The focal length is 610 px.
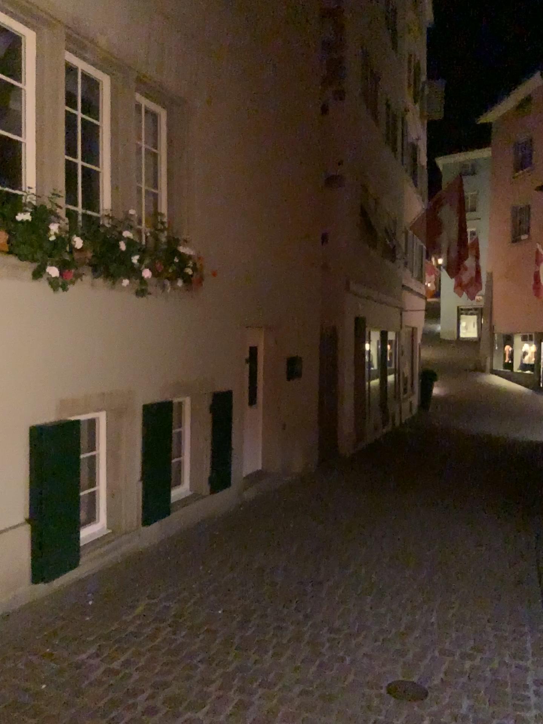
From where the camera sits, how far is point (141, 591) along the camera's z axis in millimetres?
4098

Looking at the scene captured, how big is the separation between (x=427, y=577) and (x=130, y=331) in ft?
9.71

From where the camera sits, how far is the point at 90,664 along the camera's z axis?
3115mm

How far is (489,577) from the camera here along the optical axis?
4.55 meters

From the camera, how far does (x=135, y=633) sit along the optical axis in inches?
137

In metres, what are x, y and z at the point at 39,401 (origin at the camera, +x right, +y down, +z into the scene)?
(-1.53, 0.32, 4.02)

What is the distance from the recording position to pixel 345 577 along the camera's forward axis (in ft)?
14.6

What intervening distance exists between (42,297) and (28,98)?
1256 millimetres

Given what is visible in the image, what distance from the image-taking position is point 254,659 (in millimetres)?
3209

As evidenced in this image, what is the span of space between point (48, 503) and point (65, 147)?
8.04 ft

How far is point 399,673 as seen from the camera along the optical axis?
10.3 ft

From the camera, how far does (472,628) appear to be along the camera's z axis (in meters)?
3.70

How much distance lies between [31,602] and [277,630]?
5.17ft

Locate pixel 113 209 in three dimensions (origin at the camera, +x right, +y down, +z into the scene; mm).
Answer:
(-1242, -1144, 4789)

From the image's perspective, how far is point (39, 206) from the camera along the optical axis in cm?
375

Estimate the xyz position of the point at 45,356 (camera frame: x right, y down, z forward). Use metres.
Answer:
(-1.50, 0.02, 4.03)
